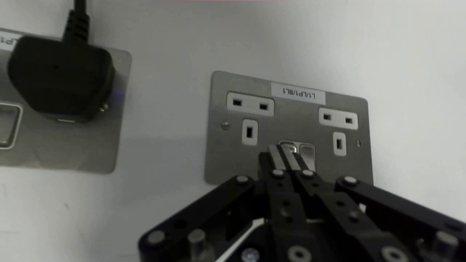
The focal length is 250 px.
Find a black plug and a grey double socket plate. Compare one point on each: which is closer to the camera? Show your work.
Black plug: at (62, 78), depth ≈ 14.2 cm
Grey double socket plate: at (291, 125), depth ≈ 20.2 cm
Depths: 14.2 < 20.2
Closer: black plug
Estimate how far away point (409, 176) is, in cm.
22.5
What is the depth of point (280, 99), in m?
0.204
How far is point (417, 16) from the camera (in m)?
0.271
